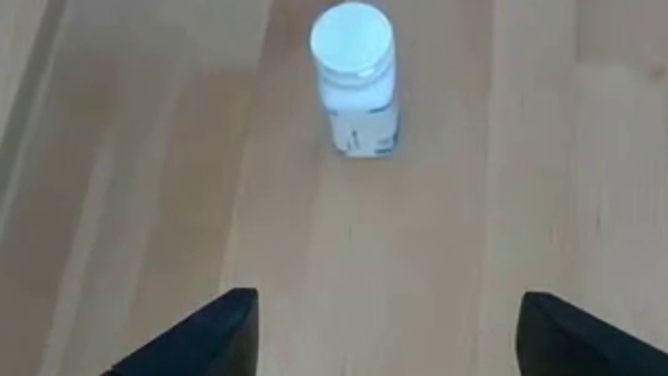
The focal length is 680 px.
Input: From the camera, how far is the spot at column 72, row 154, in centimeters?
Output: Maybe 42.1 centimeters.
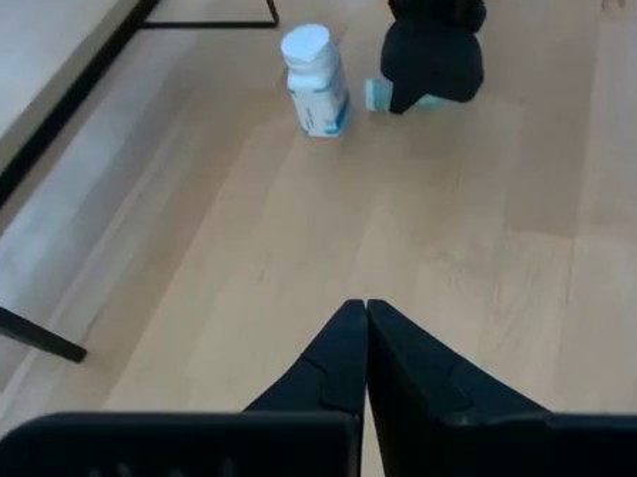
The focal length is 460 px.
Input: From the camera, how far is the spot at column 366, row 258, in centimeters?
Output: Maybe 33.9 centimeters.
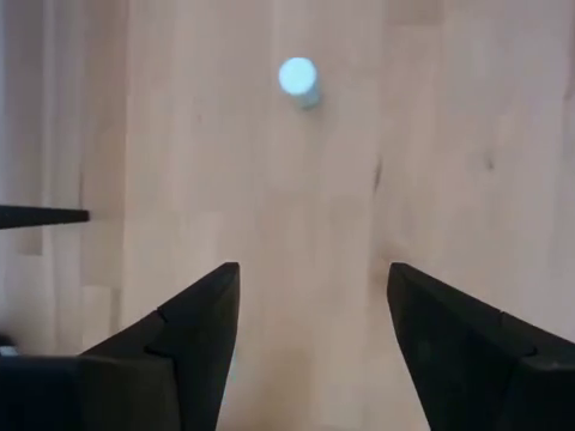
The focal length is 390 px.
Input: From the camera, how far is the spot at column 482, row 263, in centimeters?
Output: Maybe 32.1 centimeters.
